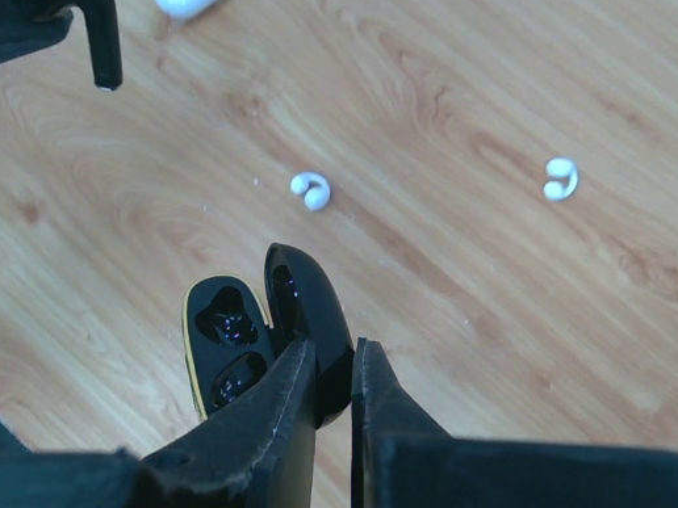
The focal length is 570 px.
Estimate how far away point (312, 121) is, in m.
0.398
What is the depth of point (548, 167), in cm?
38.0
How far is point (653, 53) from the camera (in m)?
0.396
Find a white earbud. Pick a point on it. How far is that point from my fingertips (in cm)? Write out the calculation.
Where the fingertips would meet: pixel (327, 352), depth ~ 14.9 cm
White earbud: pixel (559, 168), depth ~ 37.7 cm
Ahead = object depth - fingertip depth = 37.7 - 14.9 = 22.8 cm
Right of the fingertips ~ 14.6 cm
Down from the fingertips ~ -9.5 cm
Total distance = sqrt(ahead**2 + right**2 + down**2) = sqrt(22.8**2 + 14.6**2 + (-9.5)**2) = 28.7 cm
